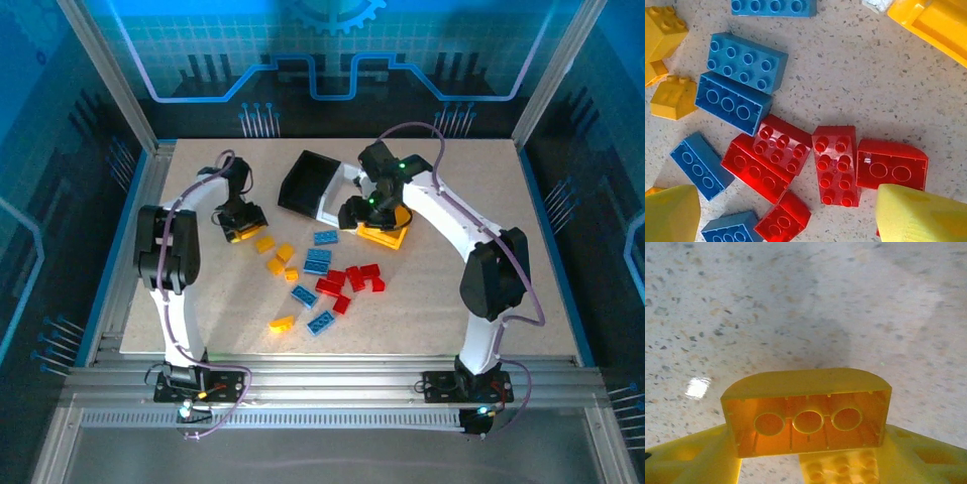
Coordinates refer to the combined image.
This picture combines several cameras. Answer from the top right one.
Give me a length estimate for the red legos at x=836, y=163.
roughly 6.6 centimetres

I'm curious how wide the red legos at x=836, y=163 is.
roughly 3.1 centimetres

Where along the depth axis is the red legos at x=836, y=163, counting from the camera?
roughly 22.2 centimetres

